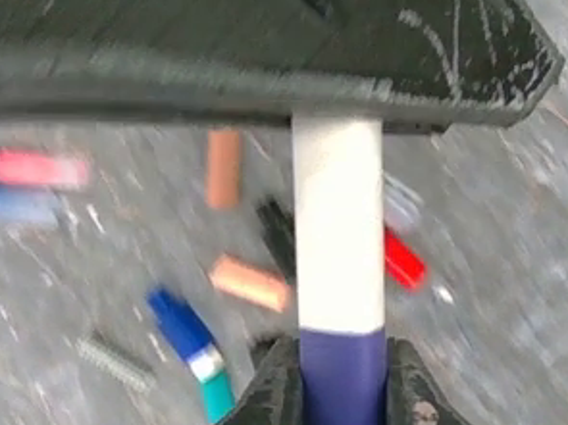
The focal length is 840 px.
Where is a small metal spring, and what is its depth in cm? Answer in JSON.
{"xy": [93, 349], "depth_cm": 37.3}
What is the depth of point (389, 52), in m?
0.106
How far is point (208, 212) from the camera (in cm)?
33.6
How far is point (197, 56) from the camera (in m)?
0.092
